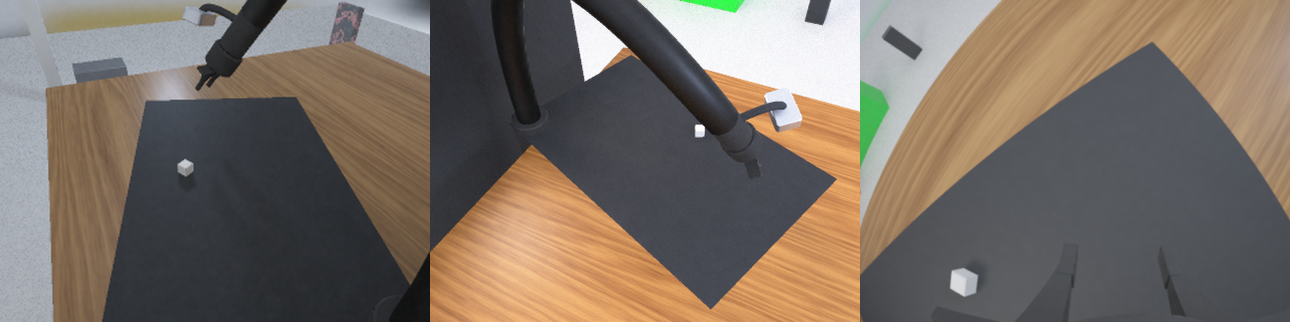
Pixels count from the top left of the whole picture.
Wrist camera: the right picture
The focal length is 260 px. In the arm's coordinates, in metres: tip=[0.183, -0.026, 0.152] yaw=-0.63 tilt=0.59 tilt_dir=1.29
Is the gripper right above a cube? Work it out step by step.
Cube: pixel (963, 282)
Where the gripper would land: (1135, 236)
Offset right in the image ≈ -0.158 m
Offset up in the image ≈ -0.060 m
Image right, in the arm's axes = (cos(yaw), sin(yaw)) = (cos(-0.63), sin(-0.63)) = (0.808, -0.589)
Image up, in the arm's axes = (-sin(yaw), cos(yaw)) = (0.589, 0.808)
Move = offset right × image right + offset up × image up = -0.158 × (0.808, -0.589) + (-0.060) × (0.589, 0.808) = (-0.163, 0.045) m
Target = tip + move = (0.183, -0.026) + (-0.163, 0.045) = (0.020, 0.019) m
Length of the move = √((-0.163)² + 0.045²) = 0.169 m
Lined up (within 0.02 m)? 0.169 ≥ 0.02, so no
